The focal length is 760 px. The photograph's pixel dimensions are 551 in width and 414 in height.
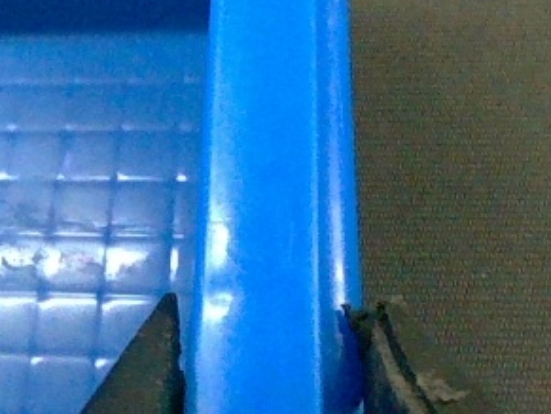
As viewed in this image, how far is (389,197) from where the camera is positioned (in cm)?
28.2

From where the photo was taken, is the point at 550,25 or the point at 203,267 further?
the point at 550,25

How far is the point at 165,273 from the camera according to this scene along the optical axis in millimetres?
259

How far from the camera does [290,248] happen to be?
8.9 cm

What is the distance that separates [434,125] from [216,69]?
0.686 feet

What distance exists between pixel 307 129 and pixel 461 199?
0.20 metres

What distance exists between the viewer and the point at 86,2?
1.004 ft

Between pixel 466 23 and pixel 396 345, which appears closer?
pixel 396 345

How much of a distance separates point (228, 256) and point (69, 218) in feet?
0.64

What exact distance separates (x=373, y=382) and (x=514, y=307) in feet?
0.59

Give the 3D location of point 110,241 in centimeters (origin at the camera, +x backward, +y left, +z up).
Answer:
(-26.6, 5.8, -1.2)

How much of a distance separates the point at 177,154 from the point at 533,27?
0.509ft

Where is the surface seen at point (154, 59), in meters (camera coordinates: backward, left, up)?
(-0.295, 0.048, 0.058)

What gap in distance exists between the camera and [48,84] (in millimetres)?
293

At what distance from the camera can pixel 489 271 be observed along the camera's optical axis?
0.883 feet

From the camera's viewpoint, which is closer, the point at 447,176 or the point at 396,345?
the point at 396,345

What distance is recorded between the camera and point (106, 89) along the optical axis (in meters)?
0.29

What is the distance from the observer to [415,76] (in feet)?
1.00

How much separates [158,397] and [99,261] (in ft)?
0.63

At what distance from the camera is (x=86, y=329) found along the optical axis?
25.3 centimetres

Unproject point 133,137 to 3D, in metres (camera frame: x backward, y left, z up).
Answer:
(-0.283, 0.054, 0.026)
